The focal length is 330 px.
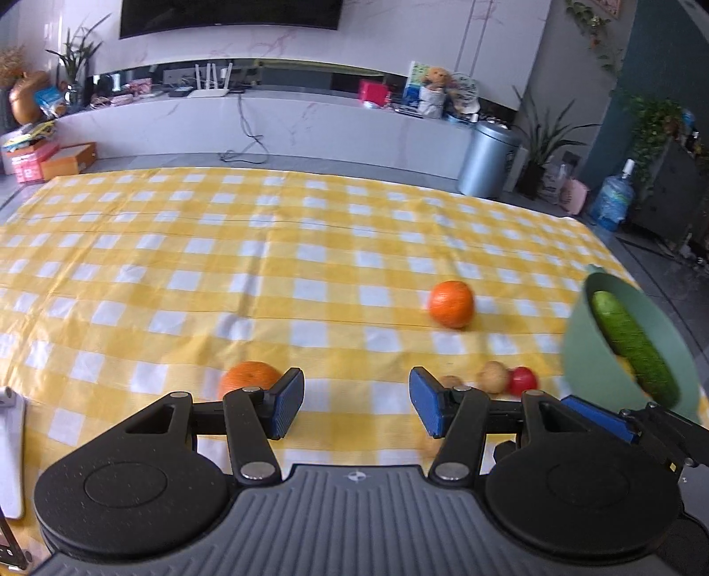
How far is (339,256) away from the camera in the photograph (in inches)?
13.90

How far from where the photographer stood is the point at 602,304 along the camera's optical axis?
245 mm

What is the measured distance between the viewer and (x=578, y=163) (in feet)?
6.334

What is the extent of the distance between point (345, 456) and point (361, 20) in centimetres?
185.4

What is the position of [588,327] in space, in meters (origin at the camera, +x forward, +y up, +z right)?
(0.230, -0.026, 0.198)

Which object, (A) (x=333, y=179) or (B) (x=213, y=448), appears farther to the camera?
(A) (x=333, y=179)

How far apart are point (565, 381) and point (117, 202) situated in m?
0.594

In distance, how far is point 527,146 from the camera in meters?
1.746

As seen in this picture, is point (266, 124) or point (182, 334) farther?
point (266, 124)

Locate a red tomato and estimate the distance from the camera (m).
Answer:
(523, 380), 0.246 m

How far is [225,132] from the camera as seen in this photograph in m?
1.393

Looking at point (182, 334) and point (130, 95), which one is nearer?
point (182, 334)

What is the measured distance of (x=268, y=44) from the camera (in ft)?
4.280

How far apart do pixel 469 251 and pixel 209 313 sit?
0.319 meters

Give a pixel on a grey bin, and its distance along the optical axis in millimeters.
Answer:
[487, 160], 1425 millimeters

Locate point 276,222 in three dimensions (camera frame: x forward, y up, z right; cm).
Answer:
(37.8, 8.8, -9.4)

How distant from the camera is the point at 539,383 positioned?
251 mm

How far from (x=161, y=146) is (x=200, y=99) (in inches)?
12.84

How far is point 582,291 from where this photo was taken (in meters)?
0.256
